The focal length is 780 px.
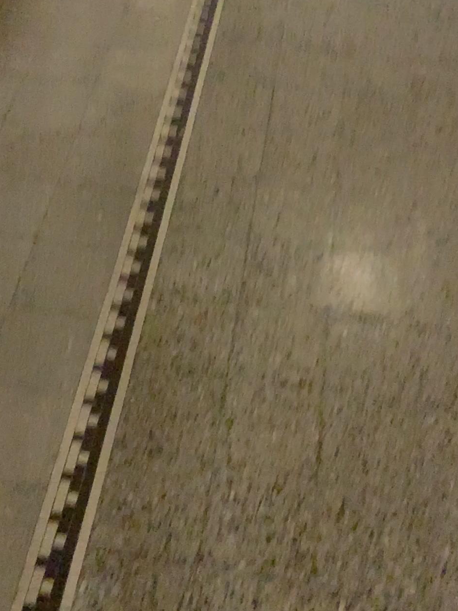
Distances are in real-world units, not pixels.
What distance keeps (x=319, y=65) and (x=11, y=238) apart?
1.07 metres

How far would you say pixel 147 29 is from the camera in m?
2.38

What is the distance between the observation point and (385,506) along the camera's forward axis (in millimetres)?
1459

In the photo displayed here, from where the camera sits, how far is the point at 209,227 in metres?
1.88

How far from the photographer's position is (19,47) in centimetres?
229

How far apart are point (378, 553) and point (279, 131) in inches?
45.7

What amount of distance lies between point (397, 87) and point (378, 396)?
1.05 metres

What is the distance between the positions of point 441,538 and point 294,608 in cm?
30

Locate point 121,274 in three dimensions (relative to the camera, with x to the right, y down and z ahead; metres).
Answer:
(-0.25, -0.07, 1.77)

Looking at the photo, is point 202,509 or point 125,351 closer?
point 202,509

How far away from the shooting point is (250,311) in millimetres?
1725

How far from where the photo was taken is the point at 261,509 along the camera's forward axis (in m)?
1.44

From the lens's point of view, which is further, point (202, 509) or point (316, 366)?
point (316, 366)

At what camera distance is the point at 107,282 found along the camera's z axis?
176 centimetres

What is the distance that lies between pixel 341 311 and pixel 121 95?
927 mm

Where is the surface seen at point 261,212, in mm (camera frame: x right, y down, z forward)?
(80, -229, 1916)

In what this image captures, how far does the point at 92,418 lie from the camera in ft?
5.08

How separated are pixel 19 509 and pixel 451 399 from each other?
0.88 meters

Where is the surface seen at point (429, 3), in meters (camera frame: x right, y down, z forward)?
(0.65, -0.98, 2.53)

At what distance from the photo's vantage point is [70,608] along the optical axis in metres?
1.32
